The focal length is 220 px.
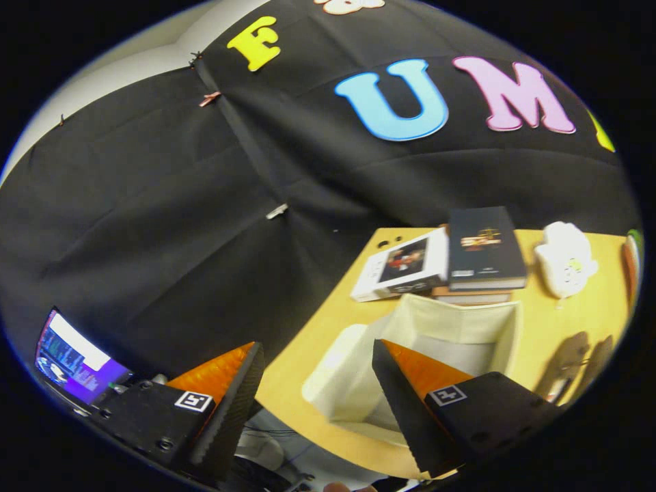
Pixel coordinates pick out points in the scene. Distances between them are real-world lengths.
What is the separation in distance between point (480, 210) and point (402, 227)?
1.261 feet

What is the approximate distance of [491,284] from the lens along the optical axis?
0.34 m

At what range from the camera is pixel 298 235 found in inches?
42.37

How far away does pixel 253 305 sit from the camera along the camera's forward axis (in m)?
0.90

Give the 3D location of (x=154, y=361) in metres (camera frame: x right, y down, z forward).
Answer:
(-0.655, 0.492, 0.540)

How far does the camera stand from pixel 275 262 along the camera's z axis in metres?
1.00

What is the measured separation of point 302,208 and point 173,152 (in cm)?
65.6

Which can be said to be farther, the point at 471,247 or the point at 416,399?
the point at 471,247

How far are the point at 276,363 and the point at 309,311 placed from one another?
60.3cm

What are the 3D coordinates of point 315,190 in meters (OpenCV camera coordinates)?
(-0.053, -0.277, 0.944)

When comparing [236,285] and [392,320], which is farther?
[236,285]

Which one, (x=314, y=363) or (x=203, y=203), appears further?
(x=203, y=203)

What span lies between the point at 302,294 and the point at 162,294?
0.66 metres

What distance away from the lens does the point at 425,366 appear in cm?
9.5

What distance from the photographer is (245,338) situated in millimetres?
851

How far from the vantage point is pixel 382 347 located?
0.13 metres

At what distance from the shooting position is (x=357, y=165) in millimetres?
776
